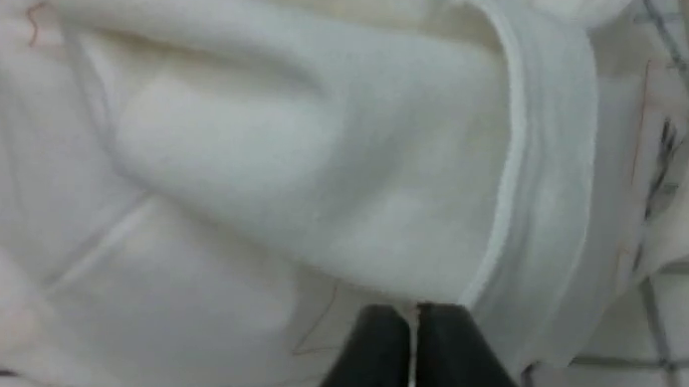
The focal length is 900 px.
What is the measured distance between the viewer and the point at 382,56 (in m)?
0.176

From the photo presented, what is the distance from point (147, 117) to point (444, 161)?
2.36 inches

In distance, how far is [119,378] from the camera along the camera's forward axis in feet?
0.875

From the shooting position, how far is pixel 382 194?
0.182 metres

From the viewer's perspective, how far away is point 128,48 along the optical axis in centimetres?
18.5

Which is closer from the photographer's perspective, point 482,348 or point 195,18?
point 482,348

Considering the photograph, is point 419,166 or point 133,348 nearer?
point 419,166

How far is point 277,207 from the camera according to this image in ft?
0.582

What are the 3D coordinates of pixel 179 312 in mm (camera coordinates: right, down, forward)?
(-41, 30, 228)

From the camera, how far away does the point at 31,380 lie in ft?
0.928

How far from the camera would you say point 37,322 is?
260mm

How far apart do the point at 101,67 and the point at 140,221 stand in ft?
0.146

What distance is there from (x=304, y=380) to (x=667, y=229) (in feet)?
0.456

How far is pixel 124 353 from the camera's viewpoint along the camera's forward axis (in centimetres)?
25.2

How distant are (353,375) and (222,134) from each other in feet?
0.300

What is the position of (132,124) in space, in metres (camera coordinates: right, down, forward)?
(-0.042, -0.014, 0.181)

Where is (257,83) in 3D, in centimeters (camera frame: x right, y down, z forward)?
(-1.7, -2.2, 17.9)

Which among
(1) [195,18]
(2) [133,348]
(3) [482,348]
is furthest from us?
(2) [133,348]

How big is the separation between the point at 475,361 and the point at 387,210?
86 mm

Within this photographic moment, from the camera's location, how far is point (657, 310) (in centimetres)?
30.5

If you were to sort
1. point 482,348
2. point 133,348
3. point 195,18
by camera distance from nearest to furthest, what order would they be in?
point 482,348 < point 195,18 < point 133,348

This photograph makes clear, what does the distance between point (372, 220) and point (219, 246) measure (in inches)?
1.94
